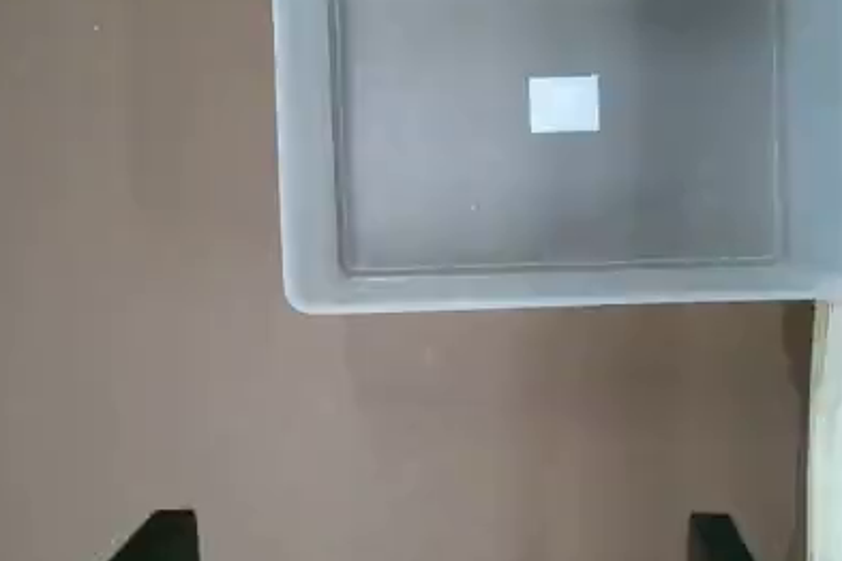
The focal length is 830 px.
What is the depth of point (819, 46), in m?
0.500
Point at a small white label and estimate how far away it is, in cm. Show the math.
Pixel: (562, 103)
Edge pixels: (531, 106), (599, 103)
Apparent size = √((599 - 531)² + (106 - 103)²) = 68 px
True size ≈ 4.6 cm
Depth = focal length × true size / apparent size = 830 × 4.6 / 68 = 56.1 cm
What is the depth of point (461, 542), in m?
0.568
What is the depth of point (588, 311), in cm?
55.9
